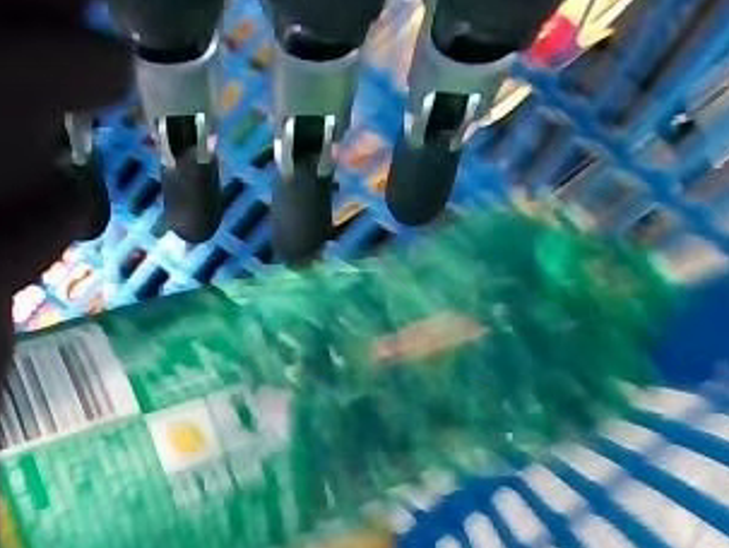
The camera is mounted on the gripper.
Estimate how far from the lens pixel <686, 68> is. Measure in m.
0.176 m
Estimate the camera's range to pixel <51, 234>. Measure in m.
0.058 m
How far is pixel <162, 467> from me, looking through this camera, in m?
0.110 m
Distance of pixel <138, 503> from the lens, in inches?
4.2 in
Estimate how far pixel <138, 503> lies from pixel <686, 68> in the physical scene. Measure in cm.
13.6 cm
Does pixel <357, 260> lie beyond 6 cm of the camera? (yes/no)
yes
